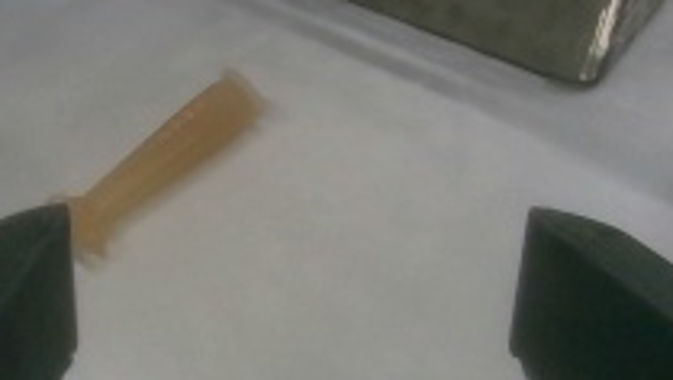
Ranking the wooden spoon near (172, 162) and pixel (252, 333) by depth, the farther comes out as the wooden spoon near (172, 162).
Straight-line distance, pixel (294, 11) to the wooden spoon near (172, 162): 9.4 centimeters.
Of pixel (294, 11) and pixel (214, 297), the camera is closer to pixel (214, 297).
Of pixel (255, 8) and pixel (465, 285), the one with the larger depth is pixel (255, 8).
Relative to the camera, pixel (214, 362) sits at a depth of 19.1 centimeters.
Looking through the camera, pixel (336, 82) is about 26.2 centimeters away.
